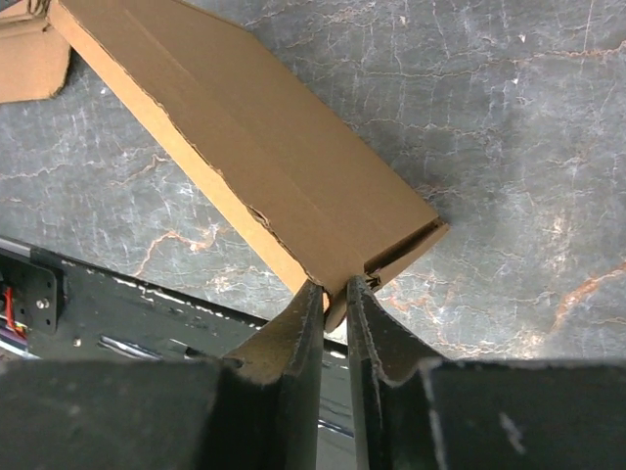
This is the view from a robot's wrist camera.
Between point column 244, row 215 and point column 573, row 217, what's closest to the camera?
Point column 244, row 215.
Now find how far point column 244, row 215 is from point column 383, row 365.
91 mm.
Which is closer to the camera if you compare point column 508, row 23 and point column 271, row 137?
Point column 271, row 137.
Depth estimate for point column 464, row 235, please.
264 mm.
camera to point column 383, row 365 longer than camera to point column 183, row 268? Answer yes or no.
No.
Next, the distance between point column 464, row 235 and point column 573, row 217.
63 mm.
